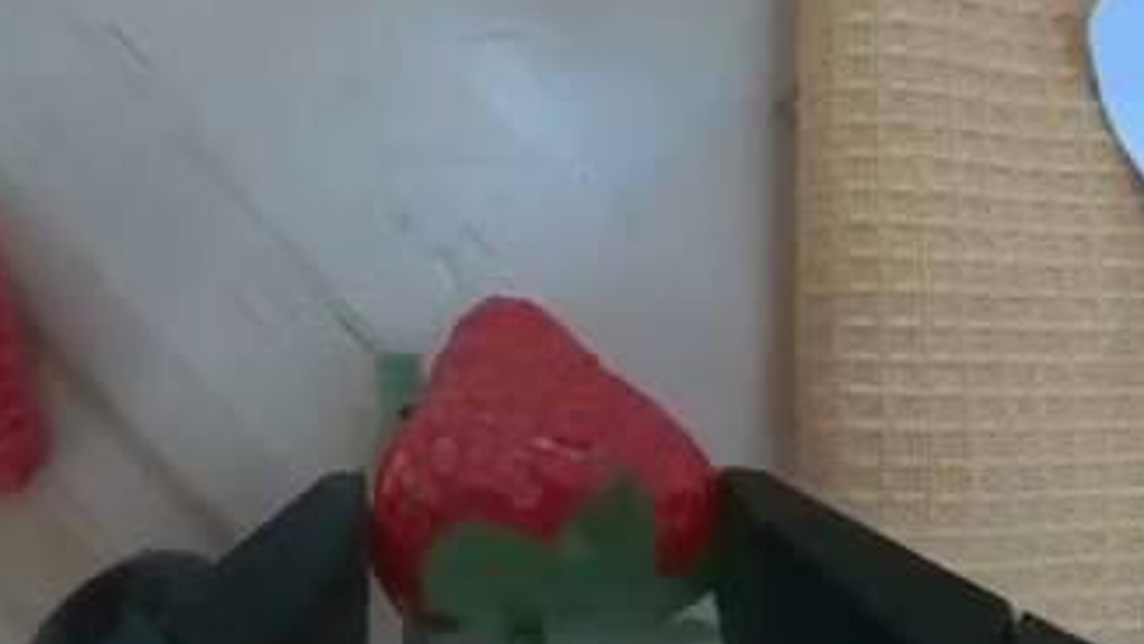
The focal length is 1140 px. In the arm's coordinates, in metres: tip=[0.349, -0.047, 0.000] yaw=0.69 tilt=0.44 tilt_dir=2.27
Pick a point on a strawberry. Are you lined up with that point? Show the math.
Strawberry: at (533, 460)
Going straight down, the gripper lands at: (546, 509)
Gap right in the picture ≈ -0.002 m
Gap up in the picture ≈ 0.005 m
Picture right, in the arm's axes = (cos(yaw), sin(yaw)) = (cos(0.69), sin(0.69)) = (0.771, 0.637)
Picture up, in the arm's axes = (-sin(yaw), cos(yaw)) = (-0.637, 0.771)
Move = gap right × picture right + gap up × picture up = -0.002 × (0.771, 0.637) + 0.005 × (-0.637, 0.771) = (-0.005, 0.003) m
Target = tip + move = (0.349, -0.047) + (-0.005, 0.003) = (0.344, -0.044) m
Length of the move = √((-0.005)² + 0.003²) = 0.006 m
Lined up (within 0.02 m)? 0.006 < 0.02, so yes
